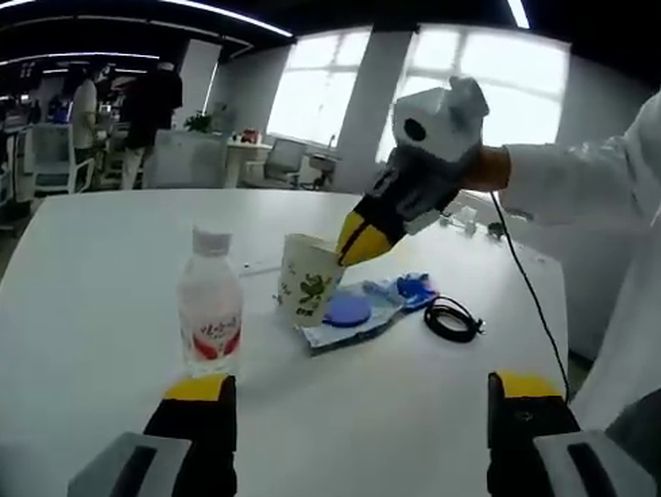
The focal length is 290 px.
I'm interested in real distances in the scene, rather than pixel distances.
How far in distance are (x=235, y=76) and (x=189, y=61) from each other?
1146 millimetres

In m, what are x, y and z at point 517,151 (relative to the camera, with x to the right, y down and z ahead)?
(0.201, -0.108, 0.249)

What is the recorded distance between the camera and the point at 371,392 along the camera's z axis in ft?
1.005

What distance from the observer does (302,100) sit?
3806 millimetres

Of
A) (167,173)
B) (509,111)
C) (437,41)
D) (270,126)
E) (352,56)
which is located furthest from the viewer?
(270,126)

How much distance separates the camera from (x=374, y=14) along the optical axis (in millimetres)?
2743

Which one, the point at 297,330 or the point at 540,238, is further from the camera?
the point at 540,238

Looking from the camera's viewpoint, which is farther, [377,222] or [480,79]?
[480,79]

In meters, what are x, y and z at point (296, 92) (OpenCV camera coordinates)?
(-0.582, -2.384, 3.894)

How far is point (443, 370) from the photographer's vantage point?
362mm

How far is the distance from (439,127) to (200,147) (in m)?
1.577

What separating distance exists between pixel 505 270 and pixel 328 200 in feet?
2.595

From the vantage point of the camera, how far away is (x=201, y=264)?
0.674ft

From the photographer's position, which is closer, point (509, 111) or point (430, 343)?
point (430, 343)

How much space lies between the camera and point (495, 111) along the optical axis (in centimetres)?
206.3

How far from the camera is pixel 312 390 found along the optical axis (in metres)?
0.292

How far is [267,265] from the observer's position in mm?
549

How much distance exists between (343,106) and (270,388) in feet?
11.810

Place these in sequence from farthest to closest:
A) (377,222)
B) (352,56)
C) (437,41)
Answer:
(352,56) > (437,41) > (377,222)

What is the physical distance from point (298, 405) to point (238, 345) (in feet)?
0.311

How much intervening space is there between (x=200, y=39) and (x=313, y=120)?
11.314 feet

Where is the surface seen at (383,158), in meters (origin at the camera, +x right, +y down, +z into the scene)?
(0.560, -0.972, 2.927)

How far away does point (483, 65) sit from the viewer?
2.048 metres
